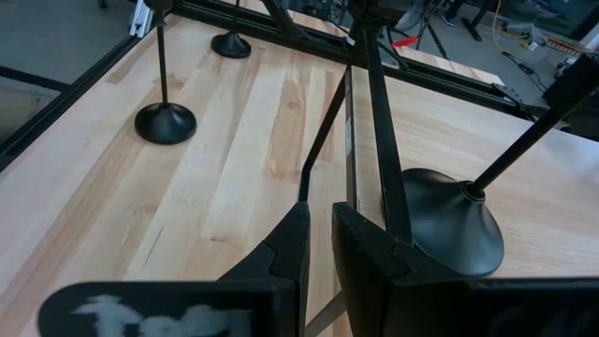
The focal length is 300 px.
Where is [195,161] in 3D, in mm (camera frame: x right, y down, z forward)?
(-115, -8, 339)

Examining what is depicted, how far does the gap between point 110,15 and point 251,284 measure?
245.2 centimetres

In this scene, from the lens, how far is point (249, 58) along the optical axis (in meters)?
0.513

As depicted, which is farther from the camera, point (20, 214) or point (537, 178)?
point (20, 214)

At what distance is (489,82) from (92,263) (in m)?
0.820

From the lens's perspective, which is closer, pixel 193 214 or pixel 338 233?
pixel 338 233

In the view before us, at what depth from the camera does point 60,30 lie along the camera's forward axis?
1.691 m

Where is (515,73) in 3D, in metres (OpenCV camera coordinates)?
(2.368, -1.043, 3.302)

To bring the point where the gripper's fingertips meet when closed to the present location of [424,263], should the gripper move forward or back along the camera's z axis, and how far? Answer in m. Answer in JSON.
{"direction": "back", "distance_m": 0.045}

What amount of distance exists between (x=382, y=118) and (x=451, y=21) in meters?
4.483

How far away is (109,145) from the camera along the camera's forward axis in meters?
0.323

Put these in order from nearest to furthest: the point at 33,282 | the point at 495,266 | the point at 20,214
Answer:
the point at 495,266
the point at 33,282
the point at 20,214

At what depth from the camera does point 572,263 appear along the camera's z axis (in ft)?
0.583

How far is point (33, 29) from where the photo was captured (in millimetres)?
1635

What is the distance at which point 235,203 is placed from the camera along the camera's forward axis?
0.317 meters

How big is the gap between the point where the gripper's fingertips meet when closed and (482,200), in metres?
0.088

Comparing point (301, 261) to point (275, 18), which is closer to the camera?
point (301, 261)

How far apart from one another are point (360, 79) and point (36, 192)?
302 millimetres

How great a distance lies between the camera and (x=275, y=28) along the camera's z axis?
57.5cm

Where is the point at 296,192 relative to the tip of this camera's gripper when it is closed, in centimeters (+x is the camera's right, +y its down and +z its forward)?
(-1.3, 0.8, 23.9)

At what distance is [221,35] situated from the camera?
0.521 metres

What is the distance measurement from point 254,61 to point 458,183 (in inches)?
17.06

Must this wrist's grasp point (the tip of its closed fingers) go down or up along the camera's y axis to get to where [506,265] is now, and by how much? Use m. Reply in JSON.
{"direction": "down", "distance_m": 0.034}

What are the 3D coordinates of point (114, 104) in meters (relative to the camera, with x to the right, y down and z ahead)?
(-0.221, -0.077, 0.363)

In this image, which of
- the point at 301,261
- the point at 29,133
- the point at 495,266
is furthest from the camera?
the point at 29,133

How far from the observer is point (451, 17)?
379.3 centimetres

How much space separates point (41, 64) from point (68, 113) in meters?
1.581
